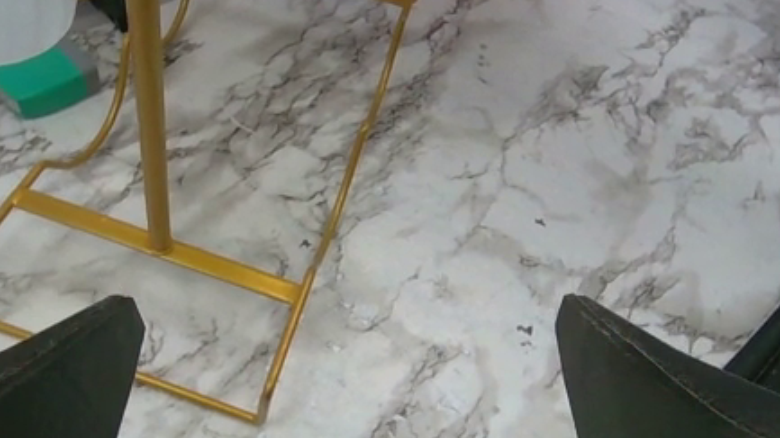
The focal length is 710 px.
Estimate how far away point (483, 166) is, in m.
0.472
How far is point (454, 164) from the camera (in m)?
0.469
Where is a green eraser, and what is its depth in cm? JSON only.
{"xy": [53, 80], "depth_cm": 41.8}
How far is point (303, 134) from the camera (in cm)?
45.8
